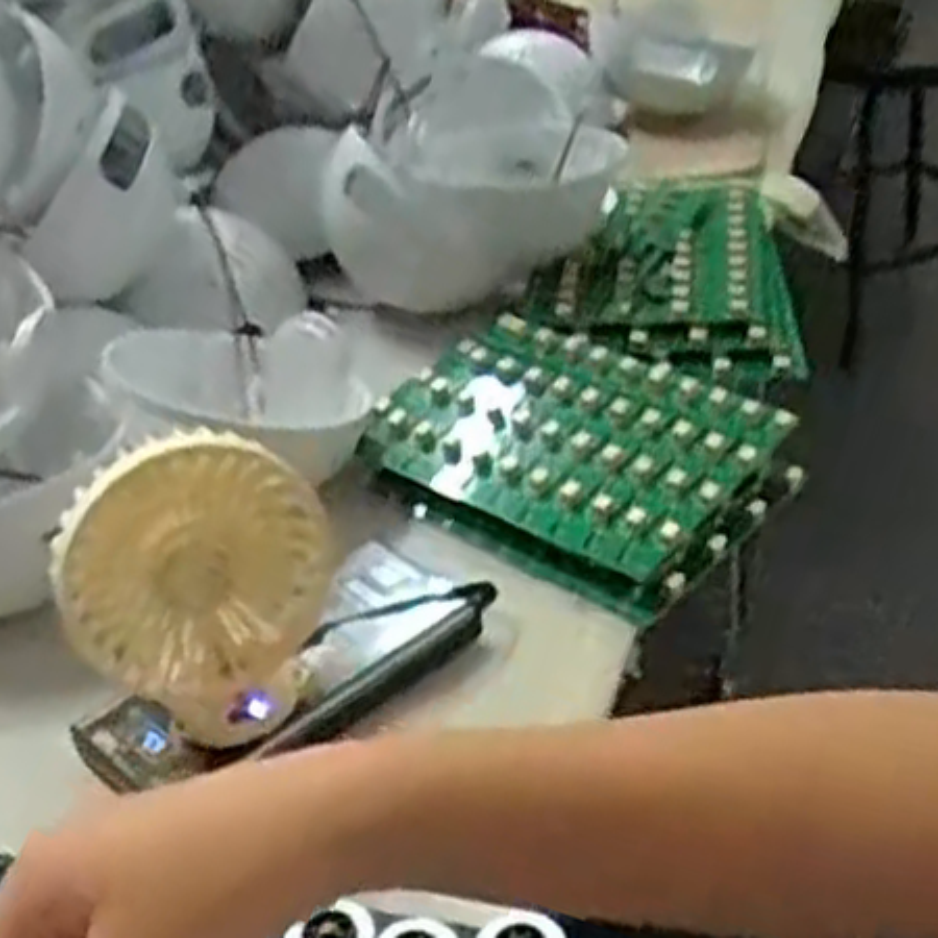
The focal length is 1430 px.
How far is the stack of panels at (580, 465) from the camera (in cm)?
66.5
